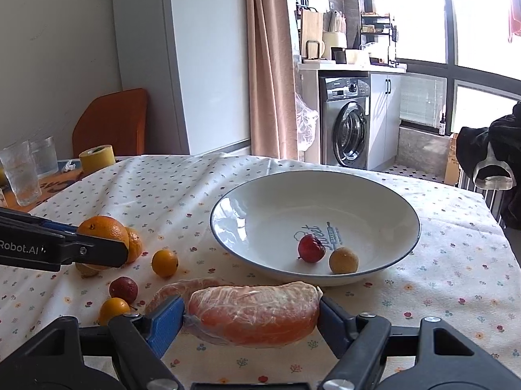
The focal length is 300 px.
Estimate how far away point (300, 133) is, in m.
1.451
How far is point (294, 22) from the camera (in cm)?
114.3
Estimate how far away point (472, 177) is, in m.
0.875
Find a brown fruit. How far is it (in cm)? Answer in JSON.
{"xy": [344, 261], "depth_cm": 23.7}
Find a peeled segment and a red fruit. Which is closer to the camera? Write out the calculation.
Peeled segment: pixel (261, 315), depth ≈ 12.5 cm
Red fruit: pixel (310, 248), depth ≈ 26.1 cm
Comparison: 12.5 < 26.1
Answer: peeled segment
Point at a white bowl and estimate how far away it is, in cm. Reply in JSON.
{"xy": [261, 221], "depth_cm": 33.4}
